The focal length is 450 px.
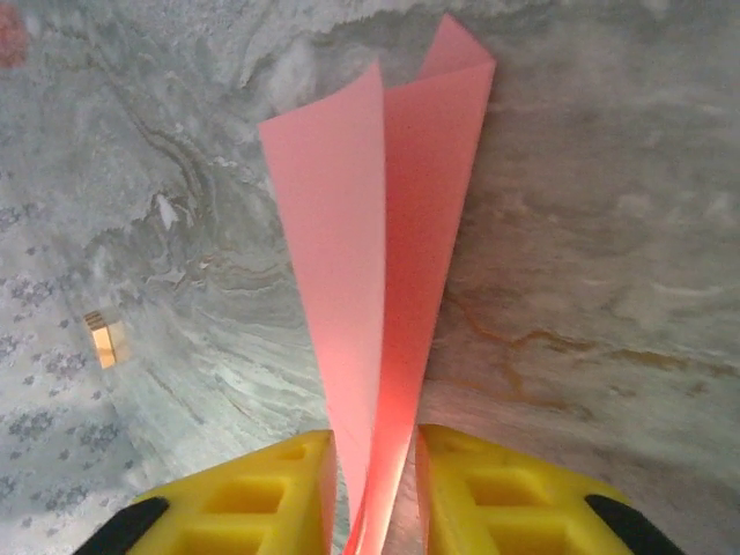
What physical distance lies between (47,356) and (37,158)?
32.8 cm

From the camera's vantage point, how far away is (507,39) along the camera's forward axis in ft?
0.26

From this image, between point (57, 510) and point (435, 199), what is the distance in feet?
2.42

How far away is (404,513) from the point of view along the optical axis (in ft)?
0.53

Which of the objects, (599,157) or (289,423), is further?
(289,423)

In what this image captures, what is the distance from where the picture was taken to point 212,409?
0.29m

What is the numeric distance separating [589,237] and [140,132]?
0.21 m

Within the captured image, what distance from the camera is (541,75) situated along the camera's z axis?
7.7 centimetres

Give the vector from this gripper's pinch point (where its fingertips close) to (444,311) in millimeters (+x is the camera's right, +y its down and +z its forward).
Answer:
(17, -27, 20)

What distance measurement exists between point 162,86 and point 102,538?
0.18 m

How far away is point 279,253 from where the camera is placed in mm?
161

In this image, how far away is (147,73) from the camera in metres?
0.19

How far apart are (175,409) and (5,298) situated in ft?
1.40

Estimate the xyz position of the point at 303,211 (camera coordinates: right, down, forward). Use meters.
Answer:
(-0.021, -0.020, 0.138)

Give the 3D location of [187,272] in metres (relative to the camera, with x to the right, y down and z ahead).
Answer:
(-0.096, -0.003, 0.236)

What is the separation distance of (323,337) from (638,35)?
119mm

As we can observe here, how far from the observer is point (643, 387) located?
0.08 metres

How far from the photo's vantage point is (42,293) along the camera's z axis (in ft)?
2.11

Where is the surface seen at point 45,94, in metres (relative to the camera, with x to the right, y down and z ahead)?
(-0.235, -0.132, 0.322)

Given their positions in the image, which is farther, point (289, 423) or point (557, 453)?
point (289, 423)

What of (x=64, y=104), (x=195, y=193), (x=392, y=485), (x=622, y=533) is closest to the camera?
(x=622, y=533)

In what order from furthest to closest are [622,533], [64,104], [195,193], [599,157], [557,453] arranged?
1. [64,104]
2. [195,193]
3. [557,453]
4. [599,157]
5. [622,533]

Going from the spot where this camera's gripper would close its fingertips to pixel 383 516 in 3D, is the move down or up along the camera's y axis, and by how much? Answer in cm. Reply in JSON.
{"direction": "down", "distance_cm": 3.9}

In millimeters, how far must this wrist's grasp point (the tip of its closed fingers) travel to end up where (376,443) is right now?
40

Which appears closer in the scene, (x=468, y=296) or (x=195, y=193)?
(x=468, y=296)

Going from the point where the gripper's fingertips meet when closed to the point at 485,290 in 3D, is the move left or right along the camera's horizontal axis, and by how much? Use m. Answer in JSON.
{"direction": "right", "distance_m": 0.024}

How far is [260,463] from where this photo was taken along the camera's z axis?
0.07m
